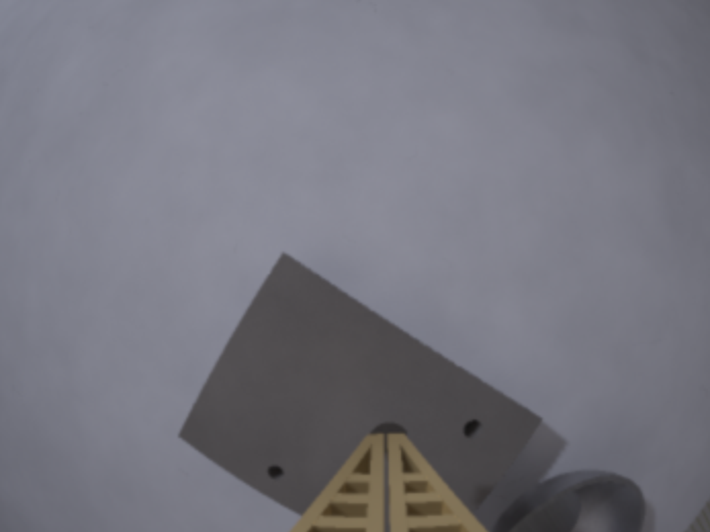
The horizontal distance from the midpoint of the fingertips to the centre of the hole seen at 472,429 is 1.5 inches.
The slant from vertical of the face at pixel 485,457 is 90 degrees.
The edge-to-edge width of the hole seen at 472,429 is 0.3 inches.
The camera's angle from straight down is 5 degrees.
